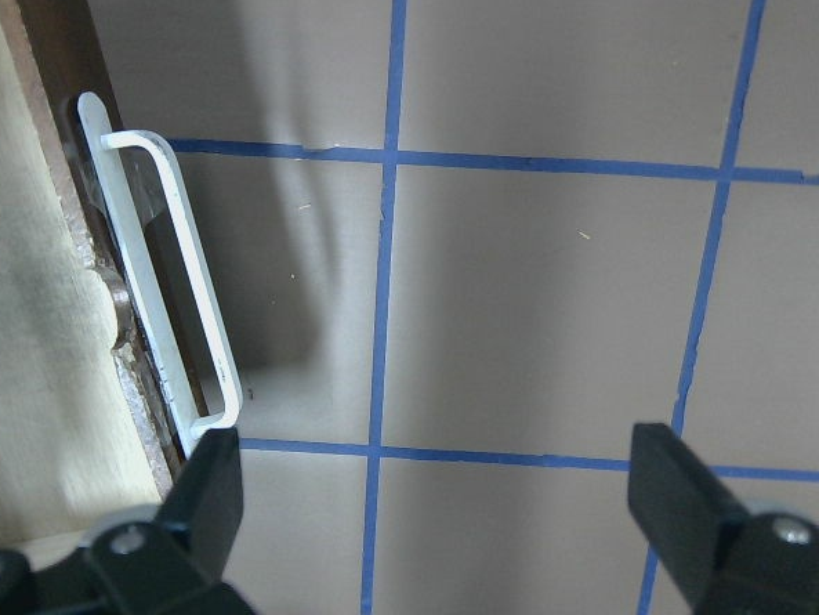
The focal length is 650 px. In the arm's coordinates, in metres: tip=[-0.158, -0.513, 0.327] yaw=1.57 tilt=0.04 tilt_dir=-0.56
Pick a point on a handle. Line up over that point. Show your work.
Handle: pixel (105, 141)
Spot straight below the gripper: (422, 228)
Gap right in the picture ~ -0.153 m
Gap up in the picture ~ 0.069 m
Picture right, in the arm's axes = (cos(yaw), sin(yaw)) = (cos(1.57), sin(1.57)) = (0.001, 1.000)
Picture up, in the arm's axes = (-sin(yaw), cos(yaw)) = (-1.000, 0.001)
Move = gap right * picture right + gap up * picture up = -0.153 * (0.001, 1.000) + 0.069 * (-1.000, 0.001) = (-0.069, -0.153) m
Target = tip + move = (-0.158, -0.513) + (-0.069, -0.153) = (-0.227, -0.666) m
Distance to move = sqrt((-0.069)**2 + (-0.153)**2) = 0.168 m
Lined up to begin with (within 0.02 m)? 0.168 >= 0.02, so no
